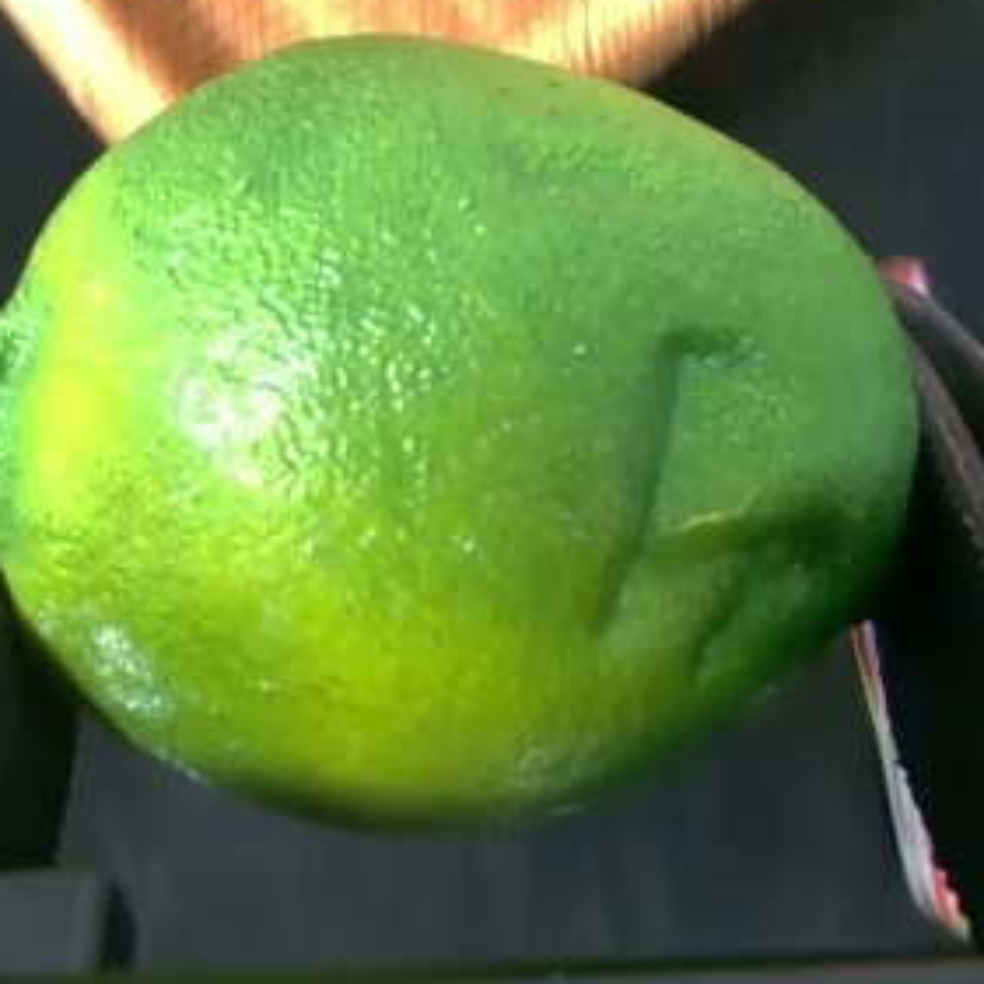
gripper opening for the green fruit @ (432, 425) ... 2.5 in
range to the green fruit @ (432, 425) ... 2.7 in
